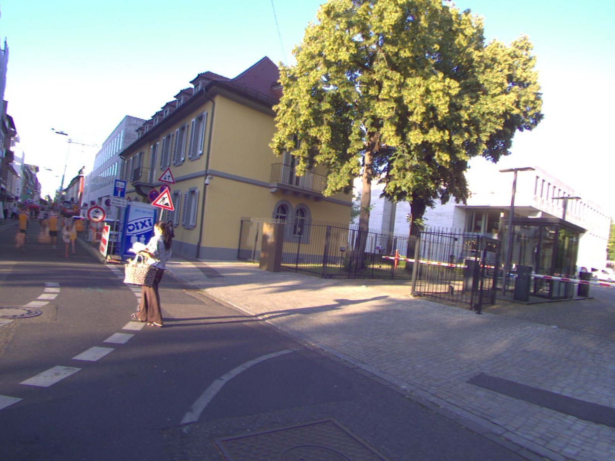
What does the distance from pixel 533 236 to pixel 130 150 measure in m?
42.5

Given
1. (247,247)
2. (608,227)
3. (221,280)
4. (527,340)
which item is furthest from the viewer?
(608,227)

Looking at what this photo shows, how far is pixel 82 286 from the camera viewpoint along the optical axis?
27.0 feet

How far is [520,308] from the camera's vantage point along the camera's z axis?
1177 cm

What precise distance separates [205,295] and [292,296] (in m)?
2.30

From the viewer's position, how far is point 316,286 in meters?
12.6

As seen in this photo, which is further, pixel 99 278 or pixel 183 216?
pixel 183 216

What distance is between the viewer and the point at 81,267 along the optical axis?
11345 mm

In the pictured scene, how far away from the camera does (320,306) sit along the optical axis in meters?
9.19

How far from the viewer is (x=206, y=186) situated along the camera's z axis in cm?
1816

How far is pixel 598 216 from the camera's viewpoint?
70.0 meters

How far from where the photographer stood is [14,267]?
9966 mm

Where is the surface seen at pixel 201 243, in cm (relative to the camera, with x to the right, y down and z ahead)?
(-508, 59, 1815)

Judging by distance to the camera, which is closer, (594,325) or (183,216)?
(594,325)

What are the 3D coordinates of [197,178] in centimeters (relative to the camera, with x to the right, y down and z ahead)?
(-565, -254, 1948)

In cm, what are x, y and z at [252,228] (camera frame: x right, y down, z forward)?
(-289, -12, 1982)

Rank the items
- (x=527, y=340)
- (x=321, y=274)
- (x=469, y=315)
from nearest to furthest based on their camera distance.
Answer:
(x=527, y=340) → (x=469, y=315) → (x=321, y=274)

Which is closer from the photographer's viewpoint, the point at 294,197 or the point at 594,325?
the point at 594,325

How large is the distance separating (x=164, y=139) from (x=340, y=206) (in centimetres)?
1259

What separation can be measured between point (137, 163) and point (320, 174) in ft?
59.5

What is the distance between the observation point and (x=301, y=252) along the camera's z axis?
22.4 metres

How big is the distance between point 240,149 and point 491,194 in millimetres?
41214

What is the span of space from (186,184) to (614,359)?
63.3 ft
